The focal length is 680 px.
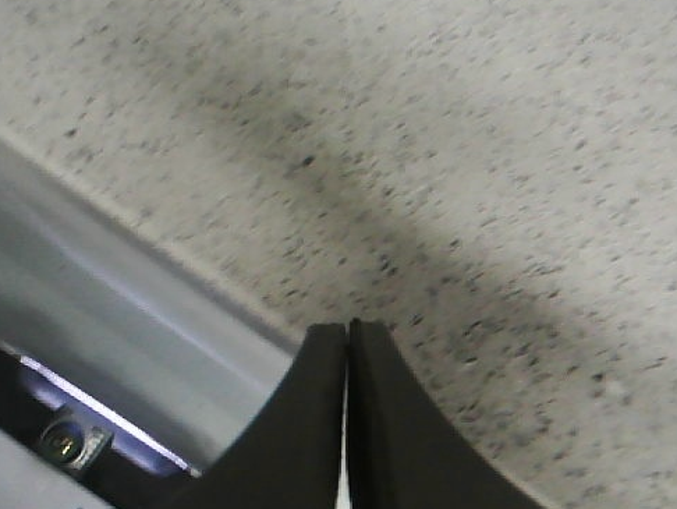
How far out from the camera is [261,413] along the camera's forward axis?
8.5cm

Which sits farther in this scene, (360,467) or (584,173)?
(584,173)

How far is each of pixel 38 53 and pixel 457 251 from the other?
0.417 ft

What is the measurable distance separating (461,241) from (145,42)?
105mm

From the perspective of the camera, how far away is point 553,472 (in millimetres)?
175

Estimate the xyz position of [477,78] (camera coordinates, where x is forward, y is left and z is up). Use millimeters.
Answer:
(206, -42, 53)

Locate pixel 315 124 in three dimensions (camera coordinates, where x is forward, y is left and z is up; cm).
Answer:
(19.4, 0.7, 3.7)

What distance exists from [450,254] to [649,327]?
0.058m

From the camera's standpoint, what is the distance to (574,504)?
0.569 feet

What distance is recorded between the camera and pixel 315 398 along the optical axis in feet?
0.290

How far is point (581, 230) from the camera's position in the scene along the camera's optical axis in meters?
0.195

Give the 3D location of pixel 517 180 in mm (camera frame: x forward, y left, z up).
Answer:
(197, -52, 21)

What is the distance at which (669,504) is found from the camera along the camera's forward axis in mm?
177

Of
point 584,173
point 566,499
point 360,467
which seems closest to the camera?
point 360,467

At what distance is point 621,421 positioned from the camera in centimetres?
18.1

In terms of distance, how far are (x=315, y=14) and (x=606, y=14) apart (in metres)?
0.095

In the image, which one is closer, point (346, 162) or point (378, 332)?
point (378, 332)

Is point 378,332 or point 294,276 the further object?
point 294,276

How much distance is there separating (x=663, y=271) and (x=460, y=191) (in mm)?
61

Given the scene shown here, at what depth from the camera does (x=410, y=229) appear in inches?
7.42

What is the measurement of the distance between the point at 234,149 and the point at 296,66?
0.107 feet

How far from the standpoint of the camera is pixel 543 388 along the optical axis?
0.181 metres

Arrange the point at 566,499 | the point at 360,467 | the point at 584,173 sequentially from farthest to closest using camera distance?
the point at 584,173 → the point at 566,499 → the point at 360,467
